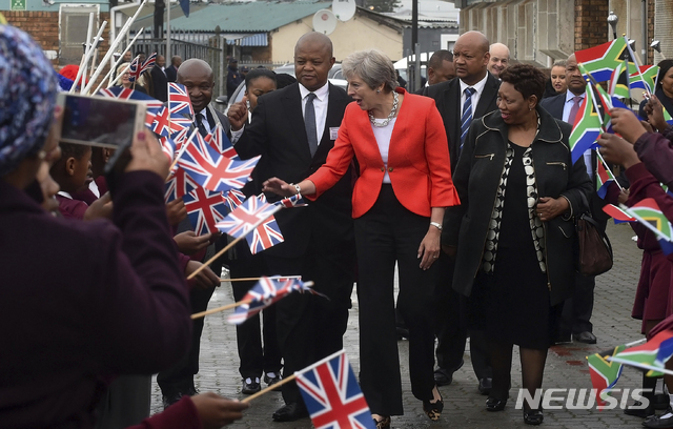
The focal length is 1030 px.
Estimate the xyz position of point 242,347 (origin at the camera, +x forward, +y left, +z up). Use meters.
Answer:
(6.66, 0.61, -0.86)

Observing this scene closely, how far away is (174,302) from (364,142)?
12.4 feet

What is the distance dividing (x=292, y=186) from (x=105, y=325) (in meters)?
3.57

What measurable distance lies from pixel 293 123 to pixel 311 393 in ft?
12.5

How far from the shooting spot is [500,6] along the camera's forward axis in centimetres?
2727

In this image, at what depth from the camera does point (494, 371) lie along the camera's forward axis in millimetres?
6039

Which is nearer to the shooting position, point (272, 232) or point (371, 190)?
point (272, 232)

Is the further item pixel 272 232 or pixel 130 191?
pixel 272 232

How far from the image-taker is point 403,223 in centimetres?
573

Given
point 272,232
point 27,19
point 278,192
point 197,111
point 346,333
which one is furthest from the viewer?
point 27,19

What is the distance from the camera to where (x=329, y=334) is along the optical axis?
6.38m

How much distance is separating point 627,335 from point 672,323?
492cm

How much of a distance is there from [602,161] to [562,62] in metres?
5.78

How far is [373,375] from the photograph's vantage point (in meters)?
5.76

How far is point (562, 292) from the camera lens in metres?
5.73

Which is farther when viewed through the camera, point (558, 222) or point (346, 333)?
point (346, 333)

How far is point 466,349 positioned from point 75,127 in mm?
6186

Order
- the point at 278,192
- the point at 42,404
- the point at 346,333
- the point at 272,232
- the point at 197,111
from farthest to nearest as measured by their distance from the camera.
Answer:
the point at 346,333 → the point at 197,111 → the point at 278,192 → the point at 272,232 → the point at 42,404

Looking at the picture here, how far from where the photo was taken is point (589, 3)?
67.7ft

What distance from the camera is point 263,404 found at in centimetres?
636

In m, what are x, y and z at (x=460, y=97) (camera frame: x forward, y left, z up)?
(6.90, -0.83, 0.79)

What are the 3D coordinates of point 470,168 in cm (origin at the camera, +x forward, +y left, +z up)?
(603, -79, 27)

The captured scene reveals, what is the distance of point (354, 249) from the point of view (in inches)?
248
